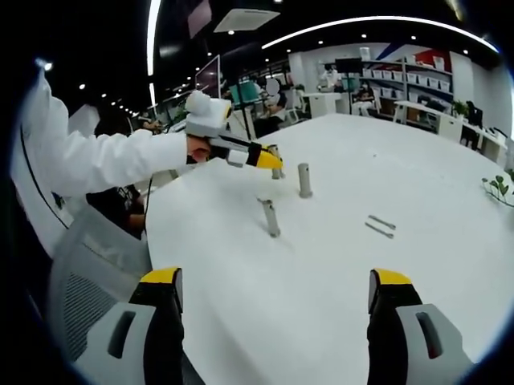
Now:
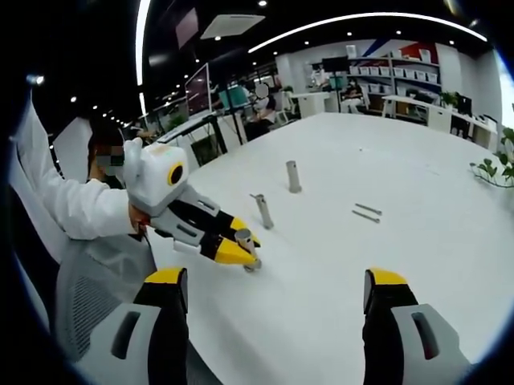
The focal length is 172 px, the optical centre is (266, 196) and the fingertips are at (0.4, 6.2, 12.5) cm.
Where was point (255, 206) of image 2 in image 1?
[262, 211]
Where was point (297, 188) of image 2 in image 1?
[308, 193]
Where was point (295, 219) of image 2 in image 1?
[304, 227]
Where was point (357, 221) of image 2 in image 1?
[369, 234]
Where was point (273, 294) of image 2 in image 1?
[275, 301]
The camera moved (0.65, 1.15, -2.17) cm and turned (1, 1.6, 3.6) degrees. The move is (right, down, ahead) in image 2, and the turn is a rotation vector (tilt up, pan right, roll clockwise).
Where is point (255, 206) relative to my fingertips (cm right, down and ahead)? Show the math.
In image 1: (262, 211)
Lens distortion: small
Corrected for the turn = (262, 211) rotated by (-1, -1.6, -3.6) degrees = (258, 214)
Disparity in y = 214 - 206 = 8 px, too small to triangulate
Estimated depth ≈ 34.0 cm
Right of the camera = (x - centre x) × depth / focal length = (255 - 266) × 34.0 / 172 = -2.2 cm
Down from the camera = (y - centre y) × depth / focal length = (206 - 196) × 34.0 / 172 = 2.0 cm
Offset = (right, down, depth) - fingertips = (-2.2, 2.0, 34.0) - (0.4, 6.2, 12.5) = (-2.6, -4.2, 21.5) cm
Between the fingers? no
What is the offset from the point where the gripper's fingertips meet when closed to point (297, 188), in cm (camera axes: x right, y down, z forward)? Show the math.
In image 1: (308, 193)
Lens distortion: small
Corrected for the turn = (308, 193) rotated by (-1, -1.6, -3.6) degrees = (303, 194)
Disparity in x = 303 - 297 = 6 px, too small to triangulate
Estimated depth ≈ 34.5 cm
Right of the camera = (x - centre x) × depth / focal length = (297 - 266) × 34.5 / 172 = 6.2 cm
Down from the camera = (y - centre y) × depth / focal length = (188 - 196) × 34.5 / 172 = -1.6 cm
Offset = (right, down, depth) - fingertips = (6.2, -1.6, 34.5) - (0.4, 6.2, 12.5) = (5.8, -7.8, 22.0) cm
Between the fingers? no
